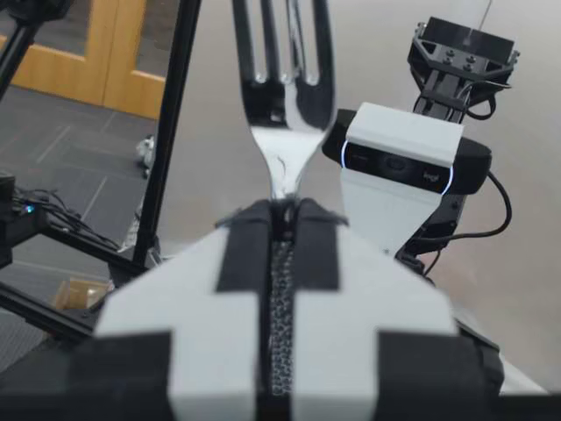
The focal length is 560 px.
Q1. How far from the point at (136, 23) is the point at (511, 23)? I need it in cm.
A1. Around 303.5 cm.

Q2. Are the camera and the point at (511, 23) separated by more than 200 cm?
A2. No.

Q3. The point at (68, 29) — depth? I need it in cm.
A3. Around 377.6 cm.

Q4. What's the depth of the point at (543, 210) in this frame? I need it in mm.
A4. Around 788 mm.

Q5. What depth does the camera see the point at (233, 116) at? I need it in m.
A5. Around 0.748 m.

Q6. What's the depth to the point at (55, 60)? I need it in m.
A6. Around 3.394 m.

